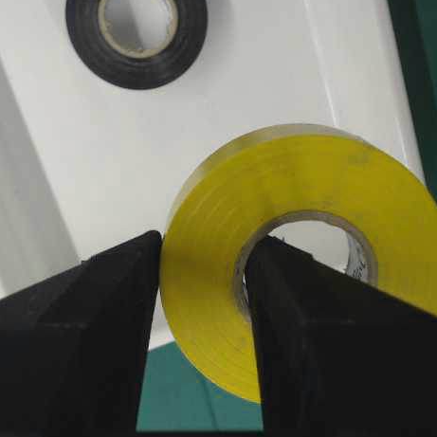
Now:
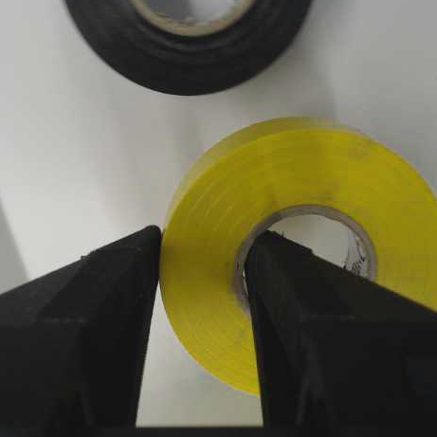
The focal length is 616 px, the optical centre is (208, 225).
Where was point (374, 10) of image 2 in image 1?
[248, 35]
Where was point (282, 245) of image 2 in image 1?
on the gripper
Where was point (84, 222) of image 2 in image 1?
[88, 169]
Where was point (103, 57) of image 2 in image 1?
[94, 72]
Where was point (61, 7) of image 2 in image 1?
[68, 45]
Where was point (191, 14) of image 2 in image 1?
[141, 46]
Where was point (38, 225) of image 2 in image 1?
[61, 172]
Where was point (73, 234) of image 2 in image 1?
[82, 177]
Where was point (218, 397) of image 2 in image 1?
hidden
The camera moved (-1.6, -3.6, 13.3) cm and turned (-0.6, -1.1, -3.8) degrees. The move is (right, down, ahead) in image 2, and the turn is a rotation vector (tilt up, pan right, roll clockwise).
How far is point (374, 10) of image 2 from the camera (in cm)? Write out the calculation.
Match in image 1: (248, 35)
Lens distortion: small
Without the rotation = (248, 35) rotated by (0.6, 1.1, 3.8) degrees = (273, 31)
Disparity in x = 273 - 374 = -101 px
Pixels from centre = 273 - 208 = 65 px
Depth = (focal length * move right - pixels from centre * move ahead) / disparity = (616 * (-1.6) - 65 * 13.3) / (-101) = (-985.6 - 864.5) / (-101) = -1850.1 / (-101) = 18.3 cm
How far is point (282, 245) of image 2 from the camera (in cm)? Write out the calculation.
Match in image 1: it moves with the camera, so can't triangulate
Estimated depth: about 13.6 cm
